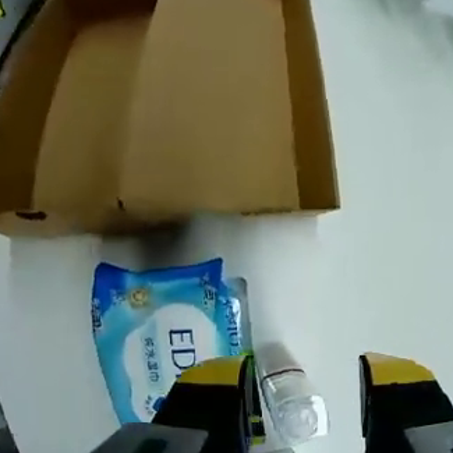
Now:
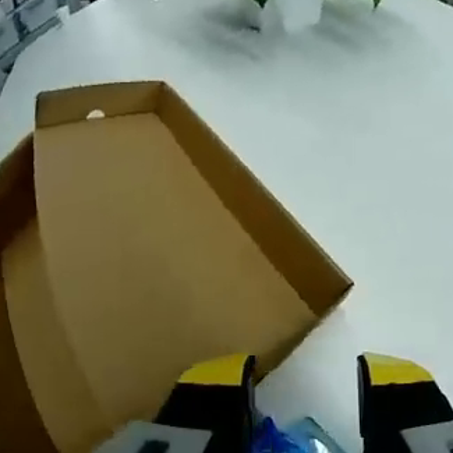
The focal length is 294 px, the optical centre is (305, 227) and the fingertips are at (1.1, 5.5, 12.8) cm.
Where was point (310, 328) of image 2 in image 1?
[282, 211]
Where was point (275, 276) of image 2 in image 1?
[290, 169]
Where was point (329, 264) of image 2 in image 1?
[334, 183]
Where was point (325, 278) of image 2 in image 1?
[323, 192]
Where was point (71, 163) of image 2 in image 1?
out of view
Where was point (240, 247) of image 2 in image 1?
[280, 135]
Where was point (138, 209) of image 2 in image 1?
[231, 60]
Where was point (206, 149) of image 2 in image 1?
[302, 48]
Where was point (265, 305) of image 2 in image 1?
[271, 182]
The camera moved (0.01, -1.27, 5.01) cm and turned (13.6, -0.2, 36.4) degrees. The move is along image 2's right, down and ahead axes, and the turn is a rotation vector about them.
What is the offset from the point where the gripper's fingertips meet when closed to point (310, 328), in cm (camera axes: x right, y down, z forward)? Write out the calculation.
Match in image 1: (282, 211)
Lens distortion: too large to triangulate
Estimated depth ≈ 18.4 cm
Right of the camera ≈ 0.3 cm
Down from the camera ≈ 6.6 cm
Offset = (right, down, depth) - fingertips = (0.3, 6.6, 18.4) - (1.1, 5.5, 12.8) = (-0.8, 1.1, 5.6) cm
Would closing now pinch that exact spot? no
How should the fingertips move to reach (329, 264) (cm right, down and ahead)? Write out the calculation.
Match in image 1: (334, 183)
Lens distortion: small
With the camera's turn undone = (334, 183) rotated by (-13.6, 0.2, -36.4) degrees = (325, 240)
Shift in y = 240 - 264 = -24 px
Pixels from centre = 240 - 227 = 13 px
Depth = (focal length * move down - pixels from centre * move ahead) / shift = (294 * (-1.27) - 13 * 5.01) / (-24) = (-373.38 - 65.13) / (-24) = -438.51 / (-24) = 18.3 cm
Right of the camera = (x - centre x) * depth / focal length = (329 - 305) * 18.3 / 294 = 1.5 cm
Down from the camera = (y - centre y) * depth / focal length = (264 - 227) * 18.3 / 294 = 2.3 cm
Offset = (right, down, depth) - fingertips = (1.5, 2.3, 18.3) - (1.1, 5.5, 12.8) = (0.4, -3.2, 5.5) cm
Would closing now pinch that exact spot? no
